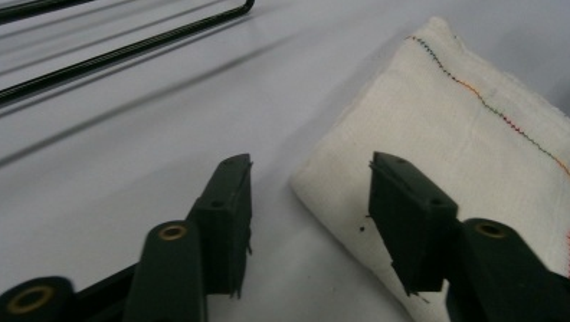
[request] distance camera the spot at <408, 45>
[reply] 6.3 inches
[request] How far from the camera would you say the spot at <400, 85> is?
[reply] 5.7 inches
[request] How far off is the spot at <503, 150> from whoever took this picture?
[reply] 5.7 inches
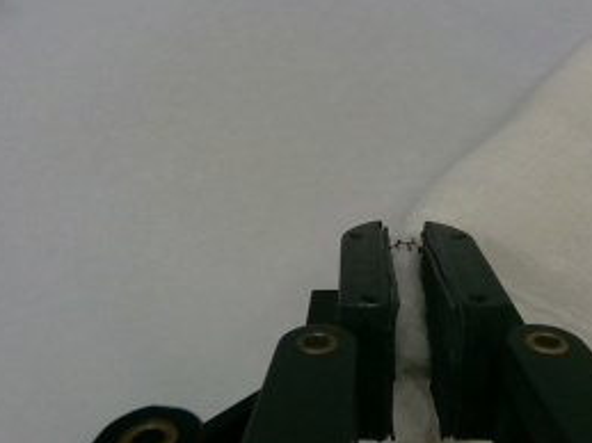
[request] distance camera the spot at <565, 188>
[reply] 4.5 inches
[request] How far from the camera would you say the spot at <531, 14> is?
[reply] 7.1 inches
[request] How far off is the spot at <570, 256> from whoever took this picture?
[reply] 3.8 inches
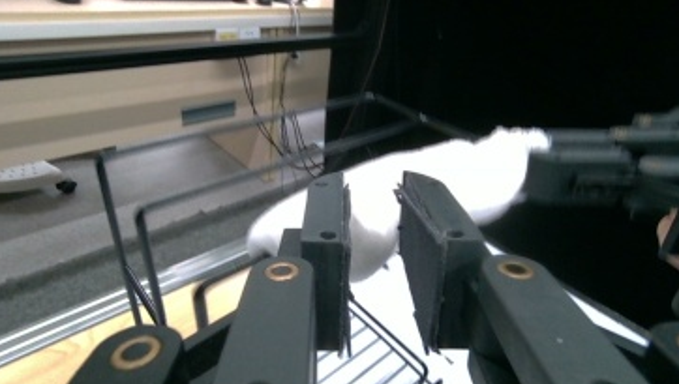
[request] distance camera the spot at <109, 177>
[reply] 66.5 inches
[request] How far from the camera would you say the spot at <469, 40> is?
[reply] 52.4 inches
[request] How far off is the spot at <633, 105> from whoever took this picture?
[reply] 40.7 inches
